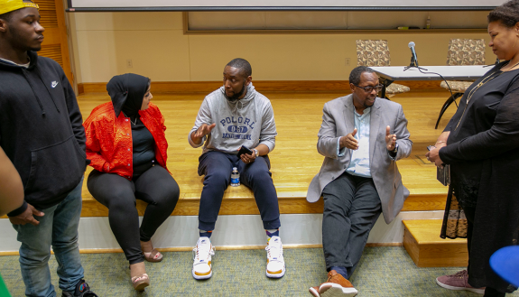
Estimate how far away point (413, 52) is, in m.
3.429
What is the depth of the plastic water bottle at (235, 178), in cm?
245.7
